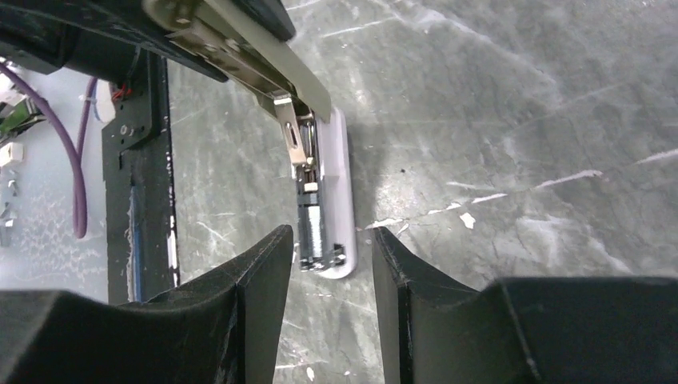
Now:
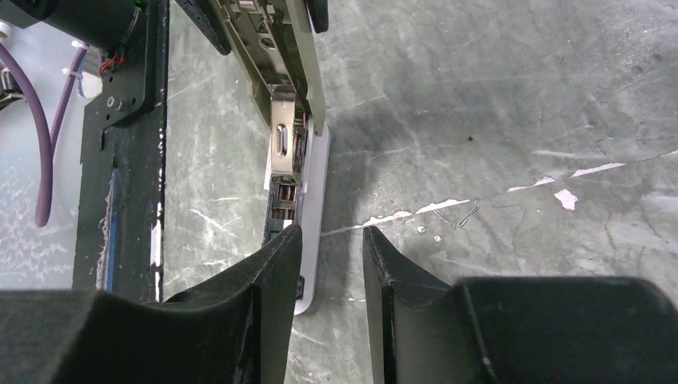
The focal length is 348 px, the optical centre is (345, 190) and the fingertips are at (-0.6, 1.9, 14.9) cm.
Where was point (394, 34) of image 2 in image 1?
[347, 79]
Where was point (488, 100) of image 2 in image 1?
[415, 139]
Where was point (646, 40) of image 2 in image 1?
[523, 97]
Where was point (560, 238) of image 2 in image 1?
[462, 249]
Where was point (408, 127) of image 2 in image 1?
[358, 159]
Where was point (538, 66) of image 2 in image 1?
[451, 113]
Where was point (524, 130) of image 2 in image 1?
[440, 165]
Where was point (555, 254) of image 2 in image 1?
[459, 261]
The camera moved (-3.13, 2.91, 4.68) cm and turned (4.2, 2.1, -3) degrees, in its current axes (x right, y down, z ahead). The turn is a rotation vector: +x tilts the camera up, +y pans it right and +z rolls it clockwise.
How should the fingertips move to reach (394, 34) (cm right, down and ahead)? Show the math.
In image 1: (347, 79)
Lens distortion: small
With the camera's turn undone = (347, 79) rotated by (-4.2, -2.1, 3) degrees = (339, 106)
Parallax in y = 106 - 34 = 72 px
Pixels from centre = 106 - 190 = -84 px
Depth = (focal length · move down - pixels from centre · move ahead) / parallax = (348 · 2.91 - (-84) · 4.68) / 72 = (1012.68 - (-393.12)) / 72 = 1405.8 / 72 = 19.5 cm
Right of the camera = (x - centre x) · depth / focal length = (394 - 345) · 19.5 / 348 = 2.7 cm
Down from the camera = (y - centre y) · depth / focal length = (34 - 190) · 19.5 / 348 = -8.7 cm
Offset = (right, down, depth) - fingertips = (2.7, -8.7, 19.5) - (-0.6, 1.9, 14.9) = (3.3, -10.6, 4.6) cm
Would closing now pinch that exact spot? no
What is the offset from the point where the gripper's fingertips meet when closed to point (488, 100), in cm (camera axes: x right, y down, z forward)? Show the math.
In image 1: (415, 139)
Lens distortion: small
With the camera's turn undone = (415, 139) rotated by (-4.2, -2.1, 3) degrees = (403, 168)
Parallax in x = 403 - 488 = -85 px
Pixels from centre = 403 - 345 = 58 px
Depth = (focal length · move right - pixels from centre · move ahead) / parallax = (348 · (-3.13) - 58 · 4.68) / (-85) = (-1089.24 - 271.44) / (-85) = -1360.68 / (-85) = 16.0 cm
Right of the camera = (x - centre x) · depth / focal length = (488 - 345) · 16.0 / 348 = 6.6 cm
Down from the camera = (y - centre y) · depth / focal length = (100 - 190) · 16.0 / 348 = -4.1 cm
Offset = (right, down, depth) - fingertips = (6.6, -4.1, 16.0) - (-0.6, 1.9, 14.9) = (7.2, -6.0, 1.1) cm
Would closing now pinch that exact spot? no
